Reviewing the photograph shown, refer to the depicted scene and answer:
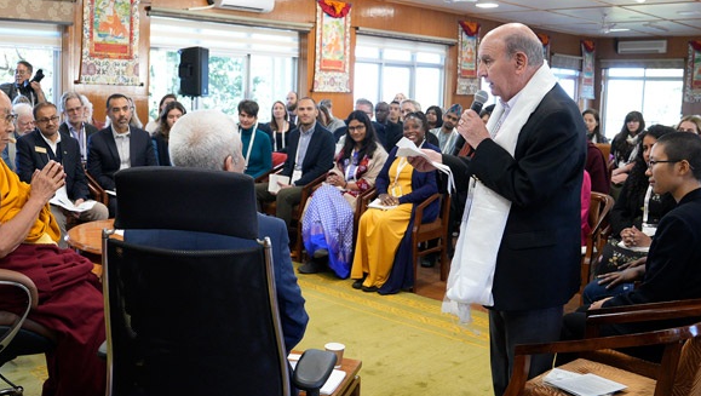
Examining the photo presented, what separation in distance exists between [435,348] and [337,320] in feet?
2.38

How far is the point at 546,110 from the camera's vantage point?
7.86ft

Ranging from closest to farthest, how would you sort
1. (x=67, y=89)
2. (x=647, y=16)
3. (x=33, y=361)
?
1. (x=33, y=361)
2. (x=67, y=89)
3. (x=647, y=16)

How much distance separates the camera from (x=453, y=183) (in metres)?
2.96

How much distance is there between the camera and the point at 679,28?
14281mm

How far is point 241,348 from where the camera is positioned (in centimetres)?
173

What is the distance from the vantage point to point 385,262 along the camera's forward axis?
5.49 m

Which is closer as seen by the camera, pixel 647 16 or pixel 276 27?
pixel 276 27

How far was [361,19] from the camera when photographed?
11.0m

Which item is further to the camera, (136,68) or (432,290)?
(136,68)

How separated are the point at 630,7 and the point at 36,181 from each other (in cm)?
1063

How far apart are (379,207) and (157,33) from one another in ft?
14.1

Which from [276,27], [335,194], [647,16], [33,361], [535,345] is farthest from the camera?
[647,16]

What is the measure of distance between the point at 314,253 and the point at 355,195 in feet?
1.91

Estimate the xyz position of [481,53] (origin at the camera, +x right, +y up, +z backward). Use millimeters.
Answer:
(434, 479, -2532)

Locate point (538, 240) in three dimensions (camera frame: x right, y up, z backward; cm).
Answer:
(60, -14, -245)

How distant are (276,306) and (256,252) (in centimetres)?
14

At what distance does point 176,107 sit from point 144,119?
76.7 inches

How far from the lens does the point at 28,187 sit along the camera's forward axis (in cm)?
293

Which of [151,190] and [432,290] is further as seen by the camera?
[432,290]

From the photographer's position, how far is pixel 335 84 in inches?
419

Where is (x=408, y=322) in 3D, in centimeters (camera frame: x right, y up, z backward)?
(36, -78, -472)

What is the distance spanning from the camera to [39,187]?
9.18ft
